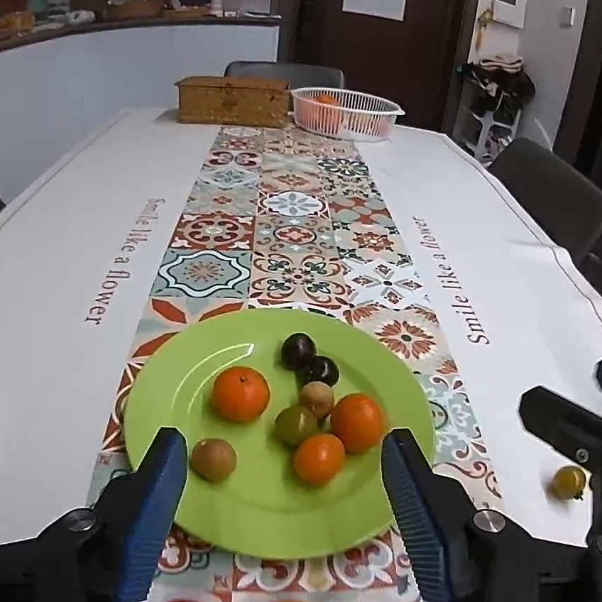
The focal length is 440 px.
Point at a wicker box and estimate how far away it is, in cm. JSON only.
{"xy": [227, 101], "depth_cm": 88.1}
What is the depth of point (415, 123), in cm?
221.3
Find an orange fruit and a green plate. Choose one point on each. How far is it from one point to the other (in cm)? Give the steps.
Orange fruit: pixel (239, 396), depth: about 29.2 cm
Green plate: pixel (263, 512), depth: about 25.1 cm
Offset across the image: about 6.9 cm
Depth offset = 29.2 - 25.1 = 4.1 cm
Total distance = sqrt(offset across the image^2 + depth offset^2) = sqrt(6.9^2 + 4.1^2) = 8.0 cm
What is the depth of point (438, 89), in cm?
206.7
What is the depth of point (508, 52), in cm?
173.2
